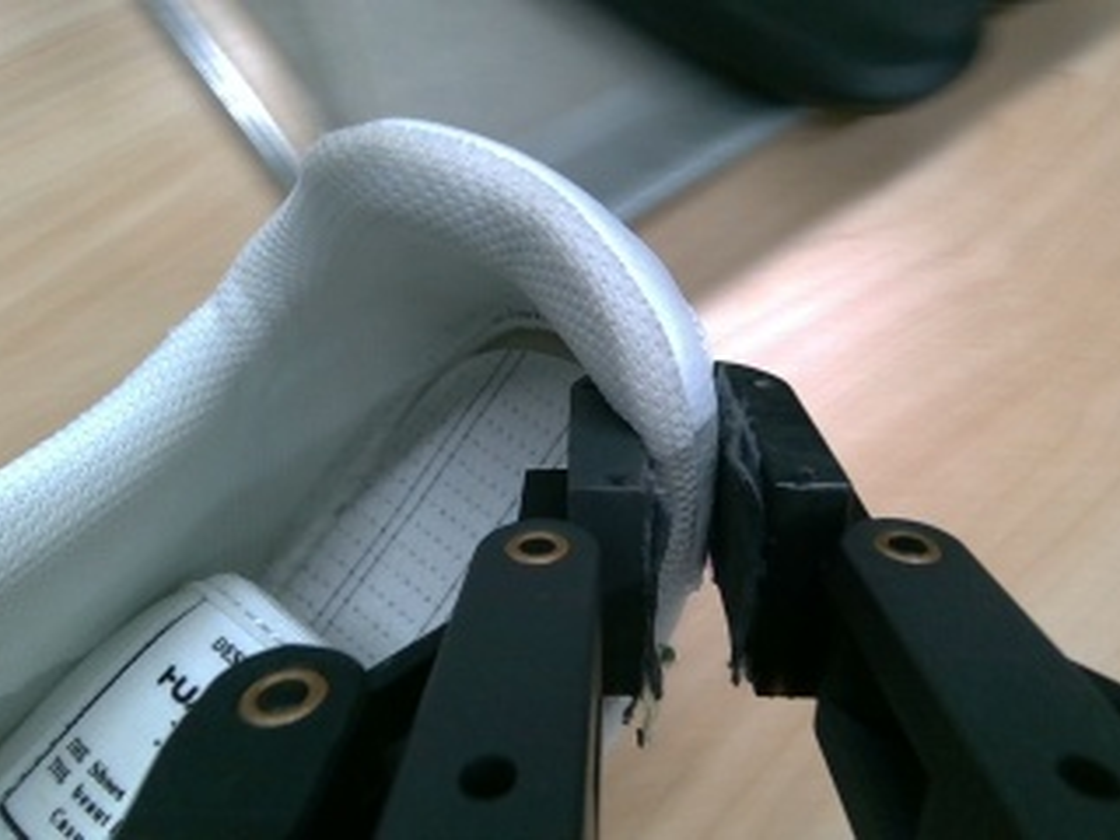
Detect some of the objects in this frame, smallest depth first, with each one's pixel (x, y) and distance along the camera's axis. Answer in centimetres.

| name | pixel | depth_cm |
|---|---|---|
| black plastic object | [505, 736] | 6.1 |
| black plastic object | [257, 754] | 6.1 |
| black plastic object | [782, 509] | 9.0 |

